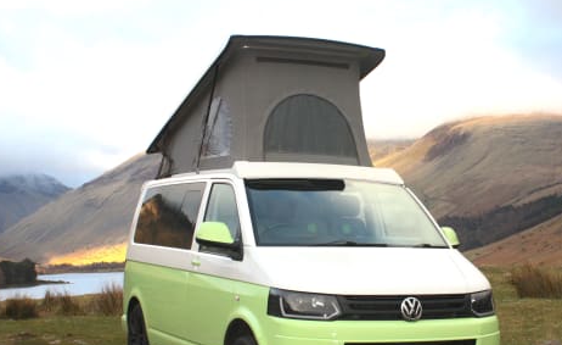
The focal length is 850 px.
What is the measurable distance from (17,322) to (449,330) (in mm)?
9959

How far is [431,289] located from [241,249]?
5.04 ft

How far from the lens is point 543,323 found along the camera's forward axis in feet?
39.5

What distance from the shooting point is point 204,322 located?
23.7ft

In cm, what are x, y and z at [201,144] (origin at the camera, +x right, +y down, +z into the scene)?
(-113, -40, 1231)

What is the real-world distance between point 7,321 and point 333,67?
7196 millimetres

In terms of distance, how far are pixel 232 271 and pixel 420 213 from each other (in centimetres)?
187

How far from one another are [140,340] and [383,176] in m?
3.27

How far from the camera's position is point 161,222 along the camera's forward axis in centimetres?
894

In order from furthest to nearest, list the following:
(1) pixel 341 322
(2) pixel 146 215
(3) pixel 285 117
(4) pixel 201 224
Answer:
(3) pixel 285 117, (2) pixel 146 215, (4) pixel 201 224, (1) pixel 341 322

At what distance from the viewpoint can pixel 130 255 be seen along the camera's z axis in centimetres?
971

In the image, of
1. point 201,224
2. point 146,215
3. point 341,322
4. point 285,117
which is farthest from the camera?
point 285,117

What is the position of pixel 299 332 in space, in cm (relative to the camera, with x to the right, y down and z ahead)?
(13, 110, 585)

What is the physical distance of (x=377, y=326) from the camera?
5839 millimetres

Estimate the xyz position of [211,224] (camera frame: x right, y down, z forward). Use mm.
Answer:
(-554, 417, 6827)

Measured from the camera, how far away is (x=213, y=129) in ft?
39.7

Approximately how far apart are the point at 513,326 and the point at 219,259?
649 centimetres

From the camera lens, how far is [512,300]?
15.4 meters

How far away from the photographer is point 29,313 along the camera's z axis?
1555 cm

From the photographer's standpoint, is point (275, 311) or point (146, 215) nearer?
point (275, 311)

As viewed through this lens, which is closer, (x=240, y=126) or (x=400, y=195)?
(x=400, y=195)

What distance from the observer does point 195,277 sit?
7.51 meters

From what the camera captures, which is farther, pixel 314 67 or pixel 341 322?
pixel 314 67
